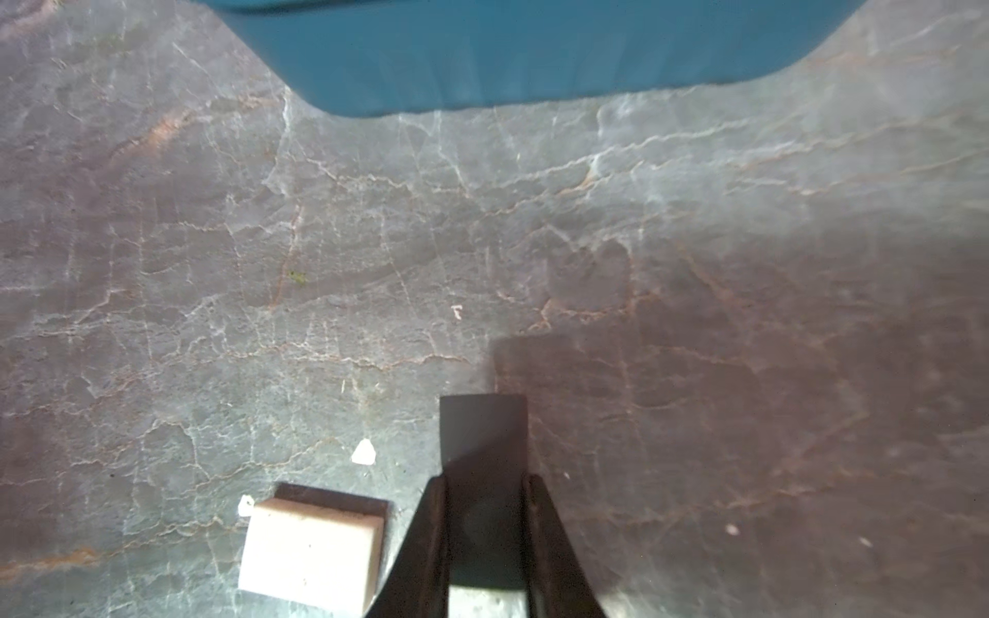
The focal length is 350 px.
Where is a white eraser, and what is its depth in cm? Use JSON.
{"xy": [310, 559], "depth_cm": 11.4}
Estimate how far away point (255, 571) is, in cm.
11.6
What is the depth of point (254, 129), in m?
0.157
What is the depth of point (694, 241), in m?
0.128
